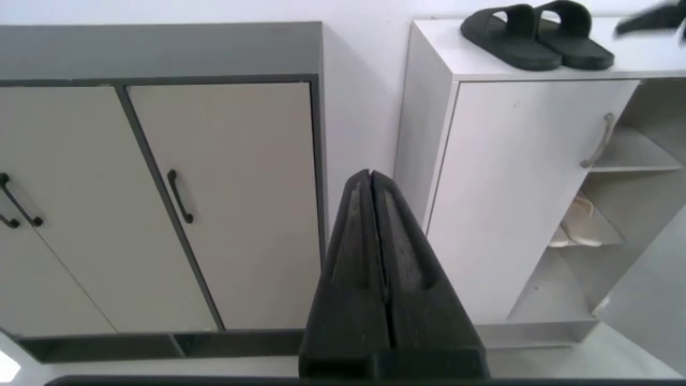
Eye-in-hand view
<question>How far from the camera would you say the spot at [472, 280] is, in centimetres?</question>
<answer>About 75.5 centimetres from the camera.</answer>
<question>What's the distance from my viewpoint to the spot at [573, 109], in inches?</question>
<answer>Close to 19.9 inches.</answer>
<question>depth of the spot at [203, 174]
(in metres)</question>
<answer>It's roughly 0.555 metres from the lens.</answer>
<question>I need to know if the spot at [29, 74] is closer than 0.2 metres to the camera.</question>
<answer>no</answer>
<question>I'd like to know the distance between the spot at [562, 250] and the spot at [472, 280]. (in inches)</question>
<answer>I get 17.6 inches.</answer>
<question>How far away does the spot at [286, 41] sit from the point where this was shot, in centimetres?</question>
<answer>Approximately 56.7 centimetres.</answer>
